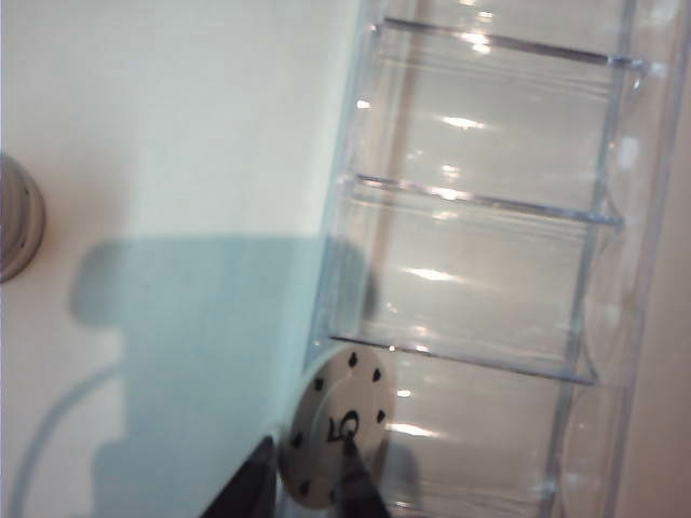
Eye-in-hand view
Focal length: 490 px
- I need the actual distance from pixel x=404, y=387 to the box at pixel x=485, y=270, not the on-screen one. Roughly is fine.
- 4 cm
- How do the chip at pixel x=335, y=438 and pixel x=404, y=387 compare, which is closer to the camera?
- the chip at pixel x=335, y=438
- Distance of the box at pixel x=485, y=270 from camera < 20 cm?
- yep
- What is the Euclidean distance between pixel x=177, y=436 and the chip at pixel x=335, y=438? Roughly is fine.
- 5 cm
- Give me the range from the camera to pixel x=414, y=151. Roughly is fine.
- 14 cm
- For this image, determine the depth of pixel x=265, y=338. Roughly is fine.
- 14 cm
